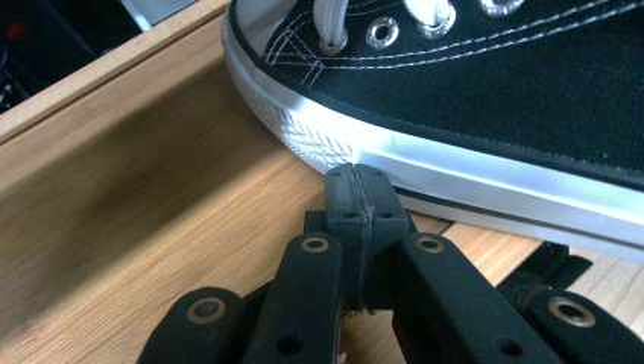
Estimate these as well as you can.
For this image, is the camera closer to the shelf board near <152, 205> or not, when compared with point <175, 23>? yep
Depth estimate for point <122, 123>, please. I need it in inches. 6.6 inches
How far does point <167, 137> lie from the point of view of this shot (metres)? 0.155 metres
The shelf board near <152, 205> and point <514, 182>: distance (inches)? 5.2 inches
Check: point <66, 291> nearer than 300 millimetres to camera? yep
